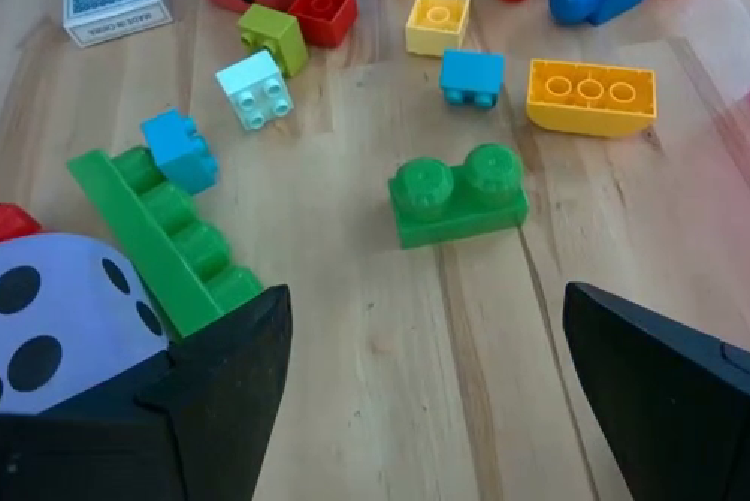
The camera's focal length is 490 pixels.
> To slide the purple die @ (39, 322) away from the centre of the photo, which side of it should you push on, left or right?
right
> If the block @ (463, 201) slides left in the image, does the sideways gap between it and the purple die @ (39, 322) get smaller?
yes
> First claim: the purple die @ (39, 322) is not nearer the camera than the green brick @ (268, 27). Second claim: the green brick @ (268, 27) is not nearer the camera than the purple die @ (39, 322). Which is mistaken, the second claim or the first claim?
the first claim
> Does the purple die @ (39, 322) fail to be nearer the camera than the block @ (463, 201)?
no
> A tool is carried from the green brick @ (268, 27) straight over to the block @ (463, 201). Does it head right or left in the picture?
right
